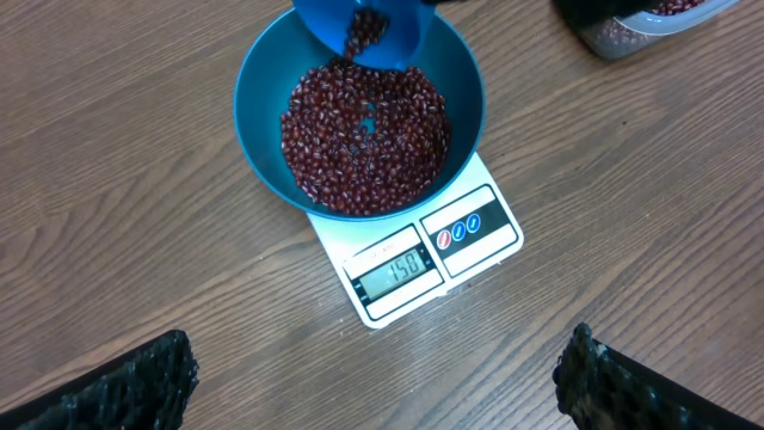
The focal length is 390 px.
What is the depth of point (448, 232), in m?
0.325
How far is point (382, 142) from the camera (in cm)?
30.7
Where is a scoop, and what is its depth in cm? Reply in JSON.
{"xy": [330, 34], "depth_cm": 26.4}
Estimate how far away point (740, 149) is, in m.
0.360
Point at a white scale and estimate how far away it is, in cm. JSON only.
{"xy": [407, 256], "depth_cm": 32.1}
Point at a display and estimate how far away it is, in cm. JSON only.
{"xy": [390, 275], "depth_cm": 31.8}
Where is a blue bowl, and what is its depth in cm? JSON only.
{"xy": [288, 51], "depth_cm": 29.3}
